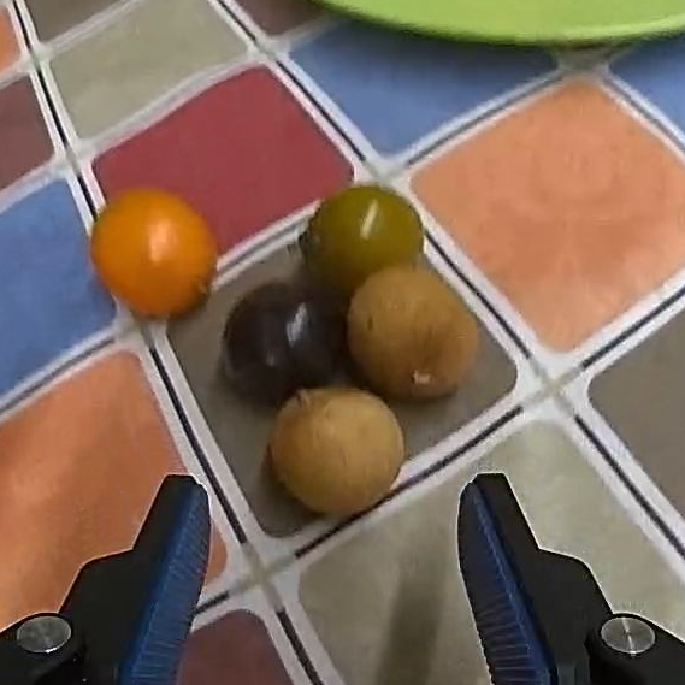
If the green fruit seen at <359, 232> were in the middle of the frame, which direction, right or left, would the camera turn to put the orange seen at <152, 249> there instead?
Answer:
left
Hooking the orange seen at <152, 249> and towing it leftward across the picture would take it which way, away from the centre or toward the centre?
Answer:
away from the centre
